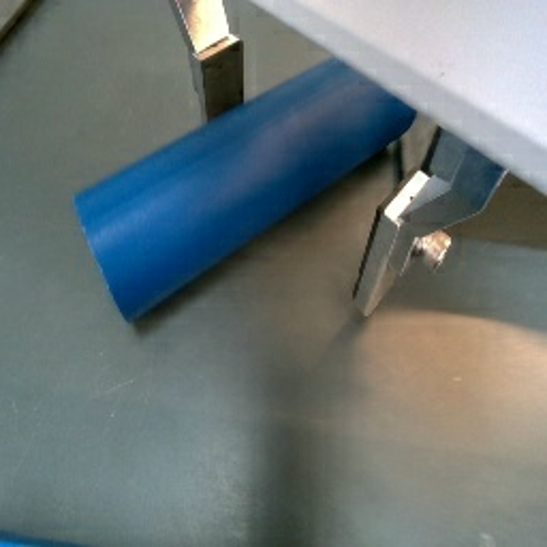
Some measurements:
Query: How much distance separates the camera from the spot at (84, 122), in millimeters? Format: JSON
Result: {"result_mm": 187}
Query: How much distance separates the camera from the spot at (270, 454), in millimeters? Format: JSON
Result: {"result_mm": 116}
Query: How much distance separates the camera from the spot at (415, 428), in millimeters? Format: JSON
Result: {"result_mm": 121}
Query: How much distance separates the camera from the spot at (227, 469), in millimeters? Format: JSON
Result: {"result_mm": 114}
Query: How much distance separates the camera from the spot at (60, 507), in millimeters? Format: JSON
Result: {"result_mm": 108}
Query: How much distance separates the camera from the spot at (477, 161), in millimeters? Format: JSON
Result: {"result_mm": 90}
